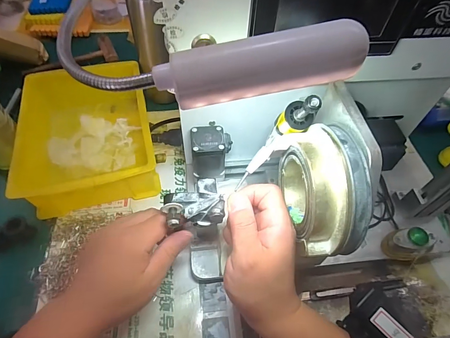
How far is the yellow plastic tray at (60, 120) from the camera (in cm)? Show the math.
Opposite edges: (6, 184), (160, 184)
Physical size ≈ 23.7 cm
Size in pixels = 160 - 6 = 154 px
Focal length ≈ 290 px
Depth = focal length · physical size / size in pixels = 290 · 23.7 / 154 = 44.6 cm
